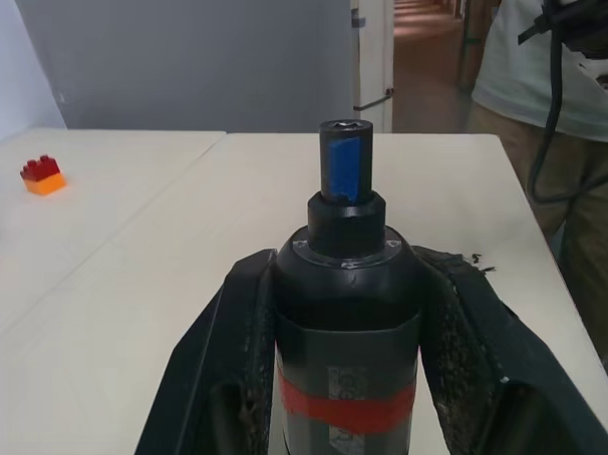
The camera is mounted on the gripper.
As for the spot at column 456, row 230 and the spot at column 463, row 346, the farther away is the spot at column 456, row 230.
Along the camera's viewing axis, the spot at column 310, row 413 is 8.9 cm out.
The nearer to the camera, of the spot at column 60, row 291 and the spot at column 356, row 158, is the spot at column 356, row 158.
The spot at column 483, row 77 lies at roughly 71.9 cm from the camera.
The depth of the spot at column 253, row 285 is 7.7 cm.
The segment joining the spot at column 483, row 77 and the spot at column 253, row 285 has a length of 78.3 cm.
